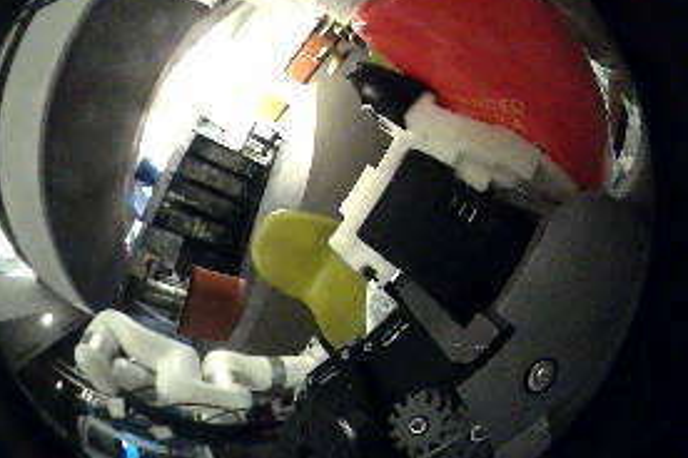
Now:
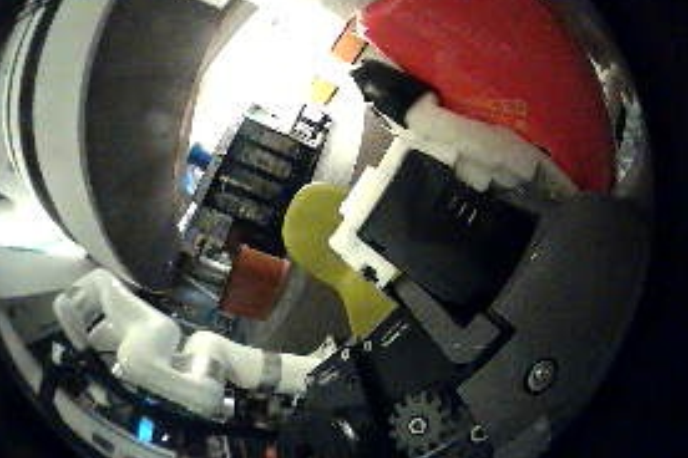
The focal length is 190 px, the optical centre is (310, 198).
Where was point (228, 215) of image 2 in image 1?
[178, 234]
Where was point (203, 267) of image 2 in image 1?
[151, 290]
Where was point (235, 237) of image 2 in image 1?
[185, 258]
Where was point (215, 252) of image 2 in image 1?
[165, 274]
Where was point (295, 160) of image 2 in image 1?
[246, 178]
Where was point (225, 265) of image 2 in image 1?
[175, 287]
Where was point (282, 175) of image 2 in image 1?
[233, 193]
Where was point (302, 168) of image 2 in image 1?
[253, 185]
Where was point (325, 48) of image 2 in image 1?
[280, 66]
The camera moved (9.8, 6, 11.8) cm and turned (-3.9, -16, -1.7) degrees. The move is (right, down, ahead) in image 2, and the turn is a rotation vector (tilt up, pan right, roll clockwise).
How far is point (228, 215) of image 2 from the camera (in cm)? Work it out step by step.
Same point in image 1: (178, 234)
Lens distortion: too large to triangulate
Depth by eye ≈ 351.2 cm
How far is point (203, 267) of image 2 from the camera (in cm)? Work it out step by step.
Same point in image 1: (151, 290)
Lens distortion: too large to triangulate
Depth by eye ≈ 473.1 cm
